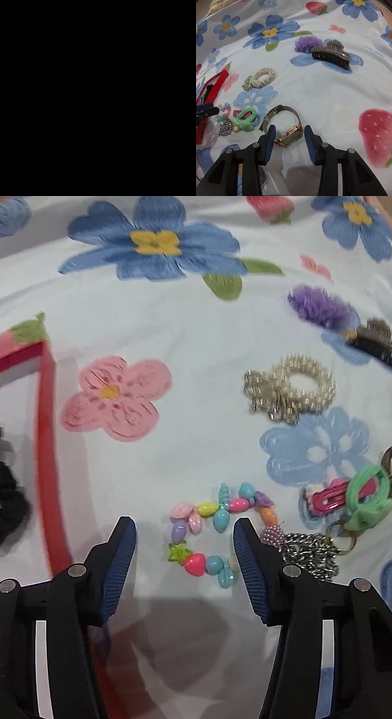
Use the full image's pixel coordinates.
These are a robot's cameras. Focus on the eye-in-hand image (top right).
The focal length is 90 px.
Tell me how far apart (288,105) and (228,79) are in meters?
0.26

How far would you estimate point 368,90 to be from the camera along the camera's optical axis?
130 mm

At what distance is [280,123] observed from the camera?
5.29 inches

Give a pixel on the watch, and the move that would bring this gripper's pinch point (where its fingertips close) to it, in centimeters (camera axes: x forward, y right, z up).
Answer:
[290, 137], offset (-1.8, 0.1, -0.5)

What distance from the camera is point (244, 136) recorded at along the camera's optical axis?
0.439 ft

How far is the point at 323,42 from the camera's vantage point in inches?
8.91

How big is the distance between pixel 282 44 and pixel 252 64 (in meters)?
0.12

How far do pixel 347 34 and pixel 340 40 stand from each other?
0.11 m

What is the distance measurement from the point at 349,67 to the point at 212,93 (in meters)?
0.39

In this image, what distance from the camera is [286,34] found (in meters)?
0.33

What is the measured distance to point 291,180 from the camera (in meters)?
0.08

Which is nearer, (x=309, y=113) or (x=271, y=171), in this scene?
(x=271, y=171)

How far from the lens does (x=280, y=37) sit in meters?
0.32

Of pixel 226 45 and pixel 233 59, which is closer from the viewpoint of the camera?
pixel 233 59

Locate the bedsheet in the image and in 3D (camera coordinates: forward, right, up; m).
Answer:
[317,90], at (0.152, 0.040, 0.013)

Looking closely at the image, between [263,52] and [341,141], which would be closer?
[341,141]

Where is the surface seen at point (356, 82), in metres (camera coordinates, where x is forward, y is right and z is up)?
(0.142, 0.115, 0.030)

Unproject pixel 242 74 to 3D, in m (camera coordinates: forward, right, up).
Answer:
(0.244, -0.156, 0.074)

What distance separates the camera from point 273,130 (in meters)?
0.10
